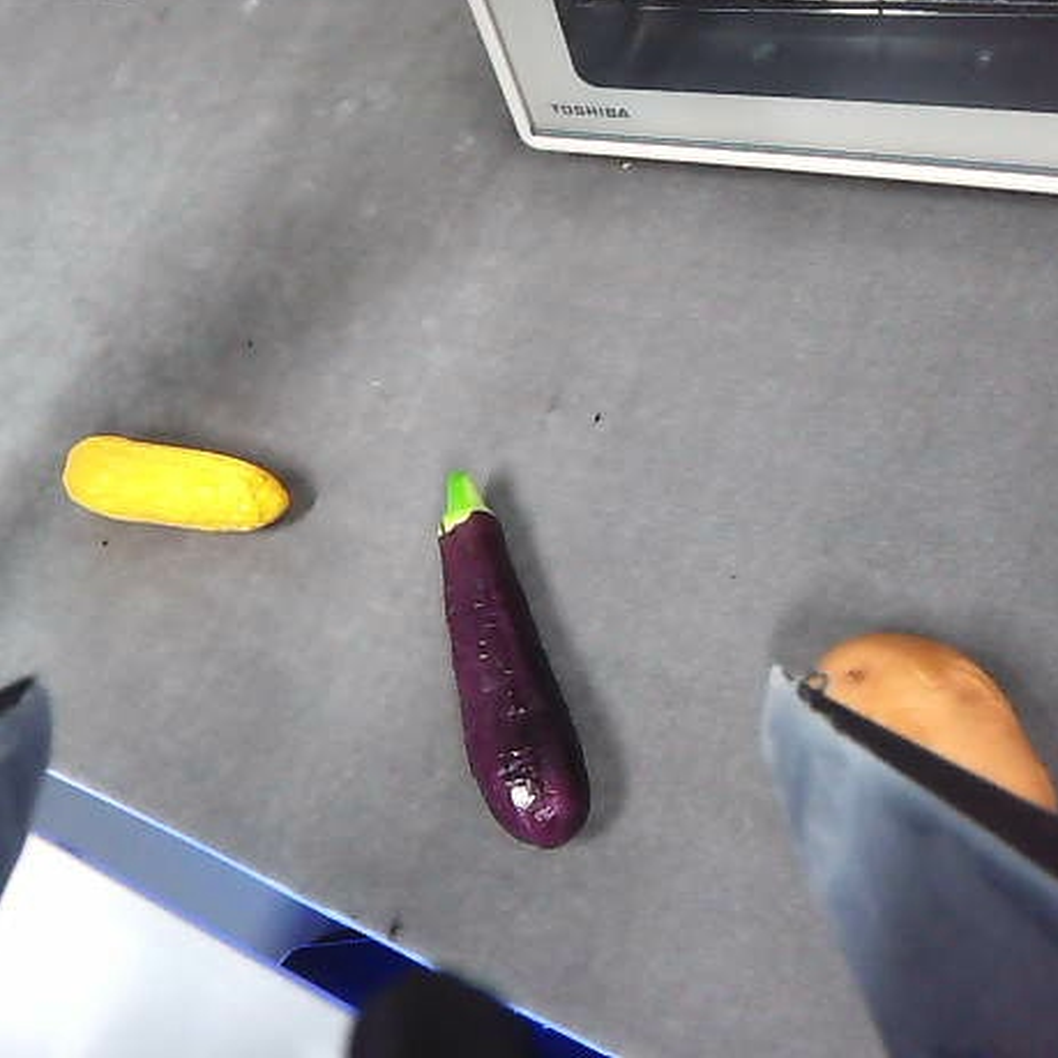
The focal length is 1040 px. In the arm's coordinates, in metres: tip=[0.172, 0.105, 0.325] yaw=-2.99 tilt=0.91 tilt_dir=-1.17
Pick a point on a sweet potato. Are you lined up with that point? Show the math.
Sweet potato: at (934, 708)
Spot straight below the gripper: (664, 953)
Offset right in the picture ≈ 0.102 m
Offset up in the picture ≈ 0.068 m
Picture right, in the arm's axes = (cos(yaw), sin(yaw)) = (cos(-2.99), sin(-2.99)) = (-0.989, -0.151)
Picture up, in the arm's axes = (-sin(yaw), cos(yaw)) = (0.151, -0.989)
Move = offset right × picture right + offset up × picture up = 0.102 × (-0.989, -0.151) + 0.068 × (0.151, -0.989) = (-0.091, -0.083) m
New position = tip + move = (0.172, 0.105) + (-0.091, -0.083) = (0.081, 0.022) m
Length of the move = √((-0.091)² + (-0.083)²) = 0.123 m
Lined up (within 0.02 m)? 0.123 ≥ 0.02, so no
